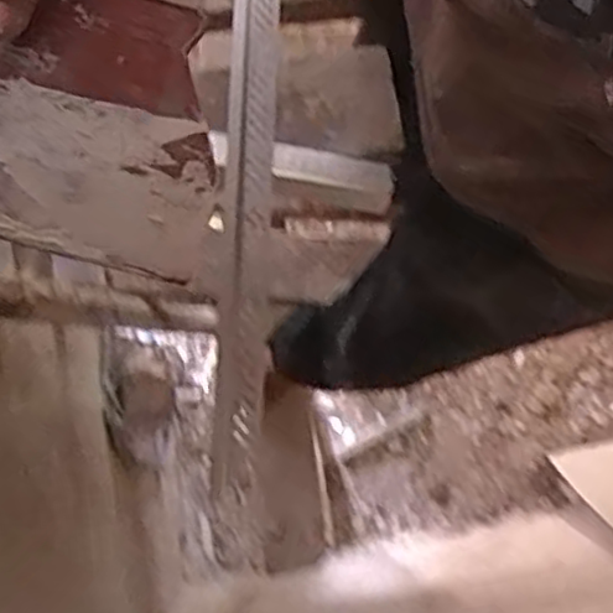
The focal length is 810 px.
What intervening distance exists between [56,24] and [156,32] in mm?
49

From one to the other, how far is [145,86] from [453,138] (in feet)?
0.770

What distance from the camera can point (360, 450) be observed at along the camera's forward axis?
2.477m

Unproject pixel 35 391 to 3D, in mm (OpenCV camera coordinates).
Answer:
(-330, 101, 1005)

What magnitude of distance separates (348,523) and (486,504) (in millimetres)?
416

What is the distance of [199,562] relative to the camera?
7.820 feet

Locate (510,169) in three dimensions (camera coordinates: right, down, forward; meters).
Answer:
(0.136, -0.092, 0.533)

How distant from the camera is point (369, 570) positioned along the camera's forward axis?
222.9 cm

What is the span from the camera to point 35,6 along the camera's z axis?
14.81 inches

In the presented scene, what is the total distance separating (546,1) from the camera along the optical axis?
0.321m

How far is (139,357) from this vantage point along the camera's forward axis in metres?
1.520

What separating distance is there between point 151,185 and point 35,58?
3.39 inches

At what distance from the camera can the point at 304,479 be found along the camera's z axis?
2584mm

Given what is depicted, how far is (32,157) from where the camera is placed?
14.88 inches

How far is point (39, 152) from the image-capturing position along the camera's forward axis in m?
0.379

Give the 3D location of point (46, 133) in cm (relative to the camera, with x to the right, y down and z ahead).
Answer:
(-12.5, -8.3, 38.0)

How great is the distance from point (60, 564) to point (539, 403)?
1.896 metres

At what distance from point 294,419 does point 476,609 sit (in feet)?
3.381
